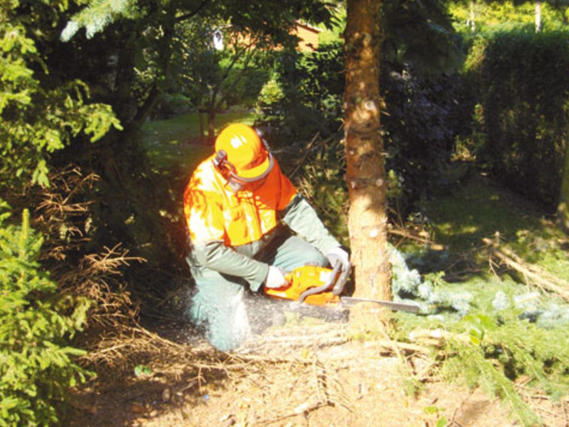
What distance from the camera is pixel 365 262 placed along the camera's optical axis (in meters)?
3.73

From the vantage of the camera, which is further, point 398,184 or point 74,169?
point 398,184

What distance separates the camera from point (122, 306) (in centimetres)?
406

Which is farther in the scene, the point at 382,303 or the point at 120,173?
the point at 120,173

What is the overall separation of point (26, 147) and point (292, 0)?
274cm

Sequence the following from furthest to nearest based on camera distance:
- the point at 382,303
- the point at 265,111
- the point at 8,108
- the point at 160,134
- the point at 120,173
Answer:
the point at 160,134, the point at 265,111, the point at 120,173, the point at 382,303, the point at 8,108

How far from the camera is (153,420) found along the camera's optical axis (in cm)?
307

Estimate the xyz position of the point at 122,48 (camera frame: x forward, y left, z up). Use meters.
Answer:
(4.23, 1.25, 1.26)

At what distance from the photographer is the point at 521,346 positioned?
3.15 meters

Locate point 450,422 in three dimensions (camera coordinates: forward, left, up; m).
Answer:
(3.08, -0.93, -1.17)

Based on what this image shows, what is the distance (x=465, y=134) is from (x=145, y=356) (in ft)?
27.2

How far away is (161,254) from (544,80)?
263 inches

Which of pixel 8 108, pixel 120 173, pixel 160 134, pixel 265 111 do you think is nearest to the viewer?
pixel 8 108

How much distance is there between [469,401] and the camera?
10.7ft

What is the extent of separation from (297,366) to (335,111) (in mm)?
3543

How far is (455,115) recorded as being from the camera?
951cm

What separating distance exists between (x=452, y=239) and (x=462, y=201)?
204 cm

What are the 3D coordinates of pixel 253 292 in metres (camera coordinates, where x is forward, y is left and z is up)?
(4.35, 0.24, -0.63)

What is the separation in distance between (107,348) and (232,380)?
0.81 m

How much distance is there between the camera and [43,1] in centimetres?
331

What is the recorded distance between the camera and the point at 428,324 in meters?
3.52

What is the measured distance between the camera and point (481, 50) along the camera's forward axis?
33.3ft

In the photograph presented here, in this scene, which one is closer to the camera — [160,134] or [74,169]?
[74,169]
